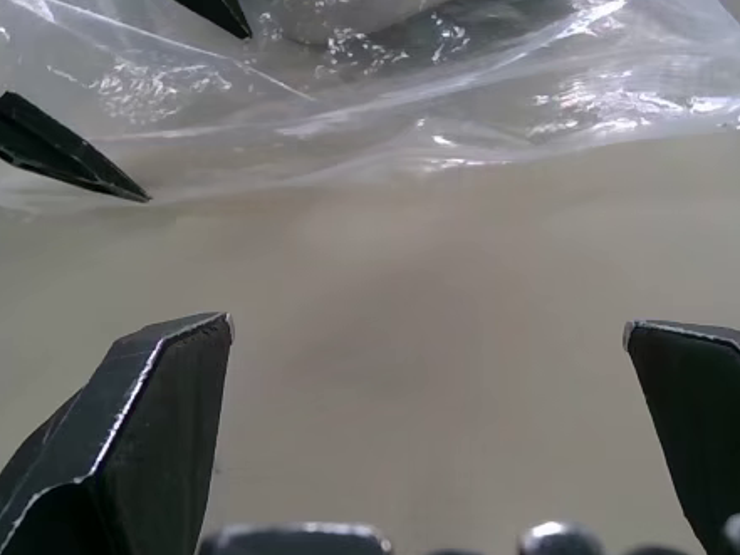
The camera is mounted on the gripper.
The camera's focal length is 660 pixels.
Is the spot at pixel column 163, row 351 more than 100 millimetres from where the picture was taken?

No

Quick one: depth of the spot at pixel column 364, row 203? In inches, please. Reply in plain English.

In this image, the depth of the spot at pixel column 364, row 203 is roughly 8.4 inches.

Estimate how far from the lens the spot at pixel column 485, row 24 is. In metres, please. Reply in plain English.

In camera coordinates, the spot at pixel column 485, row 24 has a depth of 0.259 metres.

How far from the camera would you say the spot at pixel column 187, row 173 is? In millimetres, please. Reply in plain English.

Looking through the camera, the spot at pixel column 187, row 173 is about 226 millimetres away.

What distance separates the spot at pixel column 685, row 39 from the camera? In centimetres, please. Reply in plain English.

The spot at pixel column 685, row 39 is at a depth of 24.7 centimetres.

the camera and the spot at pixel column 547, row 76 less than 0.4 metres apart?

Yes

